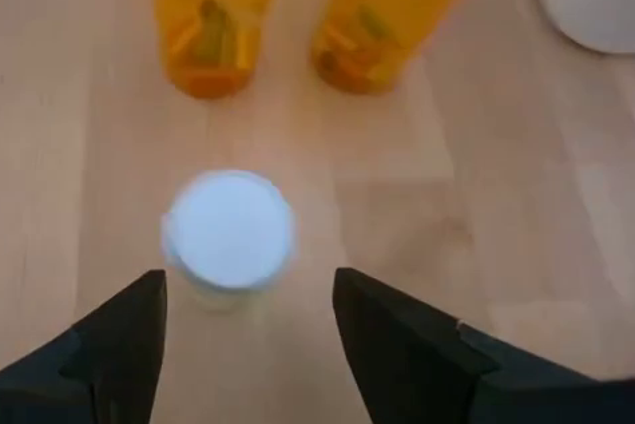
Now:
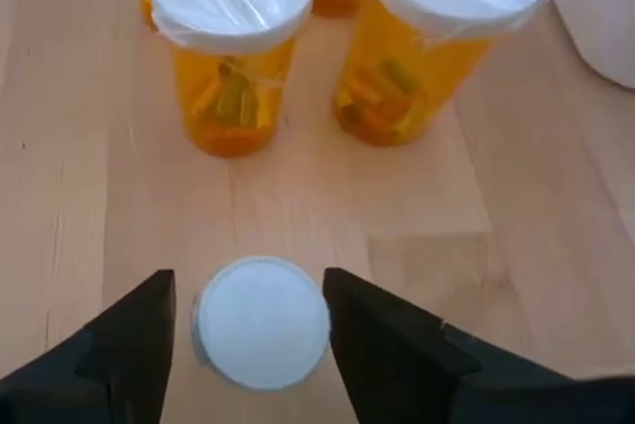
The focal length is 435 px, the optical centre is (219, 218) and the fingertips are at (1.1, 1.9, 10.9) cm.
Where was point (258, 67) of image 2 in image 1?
[238, 8]
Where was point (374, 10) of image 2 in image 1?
out of view
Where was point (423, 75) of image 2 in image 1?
[395, 24]
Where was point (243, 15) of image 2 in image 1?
out of view
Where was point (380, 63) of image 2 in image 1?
[356, 10]
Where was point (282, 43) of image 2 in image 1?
out of view
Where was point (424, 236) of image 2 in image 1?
[390, 181]
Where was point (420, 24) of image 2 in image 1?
out of view
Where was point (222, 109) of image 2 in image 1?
[202, 49]
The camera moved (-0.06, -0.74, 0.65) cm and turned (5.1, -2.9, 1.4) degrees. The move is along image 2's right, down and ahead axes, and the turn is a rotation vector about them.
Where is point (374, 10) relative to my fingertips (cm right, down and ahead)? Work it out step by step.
Same point in image 1: out of view, so can't triangulate
Depth by eye ≈ 12.4 cm
Right of the camera = (x − centre x) × depth ÷ focal length = (374 − 219) × 12.4 ÷ 435 = 4.4 cm
Down from the camera = (y − centre y) × depth ÷ focal length = (10 − 218) × 12.4 ÷ 435 = -5.9 cm
From the fingertips = (right, down, depth) − fingertips = (4.4, -5.9, 12.4) − (1.1, 1.9, 10.9) = (3.3, -7.8, 1.5) cm
Between the fingers? no
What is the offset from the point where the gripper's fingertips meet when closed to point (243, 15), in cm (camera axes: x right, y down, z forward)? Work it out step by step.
Same point in image 1: out of view, so can't triangulate
Depth by eye ≈ 10.7 cm
Right of the camera = (x − centre x) × depth ÷ focal length = (243 − 219) × 10.7 ÷ 435 = 0.6 cm
Down from the camera = (y − centre y) × depth ÷ focal length = (15 − 218) × 10.7 ÷ 435 = -5.0 cm
From the fingertips = (right, down, depth) − fingertips = (0.6, -5.0, 10.7) − (1.1, 1.9, 10.9) = (-0.5, -6.9, -0.2) cm
Between the fingers? no
